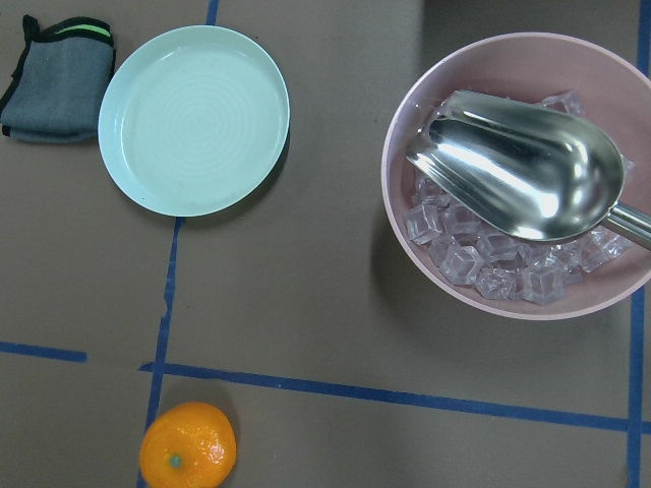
Could you tell me the width of the plate at column 193, row 129, in mm? Number only. 184
